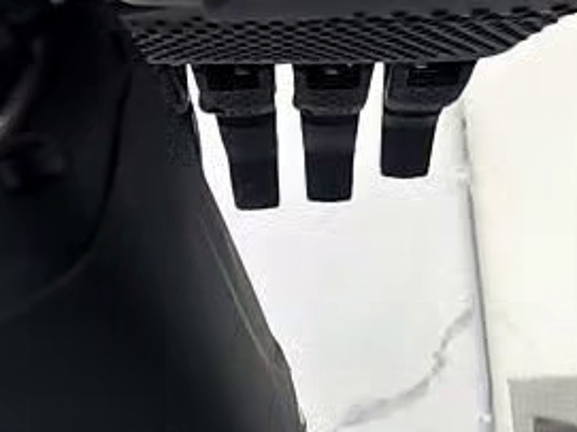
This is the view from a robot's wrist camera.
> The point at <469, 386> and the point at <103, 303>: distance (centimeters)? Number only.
49.1
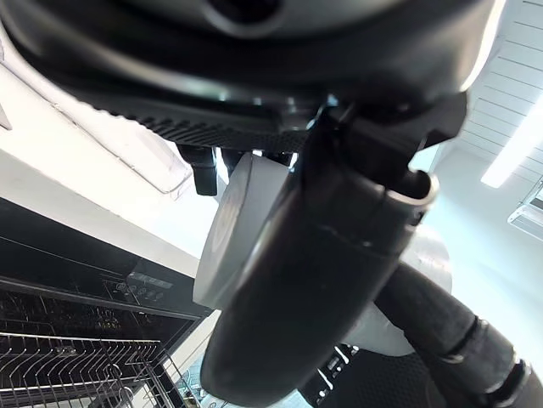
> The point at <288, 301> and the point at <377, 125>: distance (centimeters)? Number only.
4.5
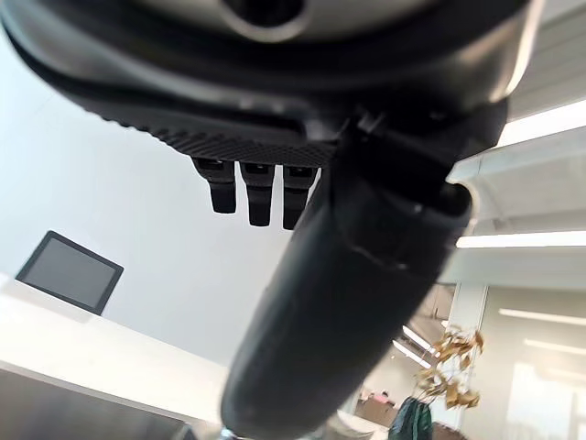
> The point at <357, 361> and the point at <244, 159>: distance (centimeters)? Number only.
6.4
